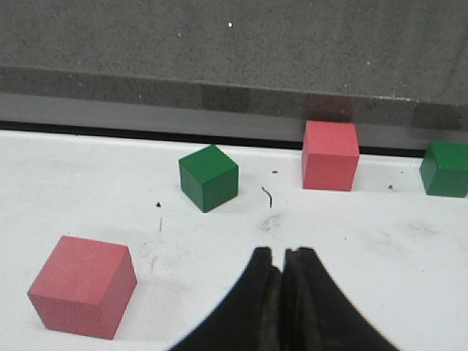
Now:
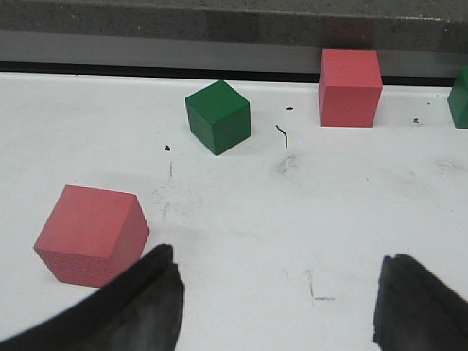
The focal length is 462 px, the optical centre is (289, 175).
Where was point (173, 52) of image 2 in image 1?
[170, 118]
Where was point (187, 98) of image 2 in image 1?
[180, 160]
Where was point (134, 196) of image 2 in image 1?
[126, 247]
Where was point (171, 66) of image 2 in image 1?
[167, 131]
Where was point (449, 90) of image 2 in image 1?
[420, 161]
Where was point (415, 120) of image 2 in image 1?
[390, 187]
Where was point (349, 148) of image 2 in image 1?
[329, 210]
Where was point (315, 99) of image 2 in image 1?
[298, 165]
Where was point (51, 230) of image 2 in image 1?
[46, 276]
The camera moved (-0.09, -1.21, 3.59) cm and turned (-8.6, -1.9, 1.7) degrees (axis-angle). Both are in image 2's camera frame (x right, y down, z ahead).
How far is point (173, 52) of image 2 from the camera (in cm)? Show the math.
In image 1: (170, 118)
Lens distortion: small
With the camera's turn undone = (170, 118) rotated by (8.6, 1.9, -1.7) degrees = (180, 50)
Disparity in x = 180 - 173 = 7 px, too small to triangulate
Depth ≈ 53.6 cm
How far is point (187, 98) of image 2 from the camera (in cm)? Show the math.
In image 1: (180, 160)
Lens distortion: small
With the camera's turn undone = (180, 160) rotated by (8.6, 1.9, -1.7) degrees = (193, 93)
Disparity in x = 193 - 187 = 6 px, too small to triangulate
Depth ≈ 46.4 cm
